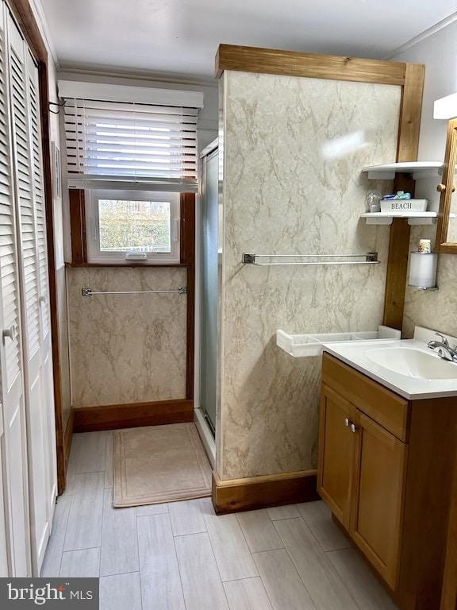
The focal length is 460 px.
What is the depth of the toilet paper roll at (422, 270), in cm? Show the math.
Opposite edges: (422, 253), (422, 289)
Actual span ≈ 17.2 cm
Span in the image = 289 - 253 = 36 px
Distance = focal length × actual span / span in the image = 460 × 17.2 / 36 = 219.8 cm
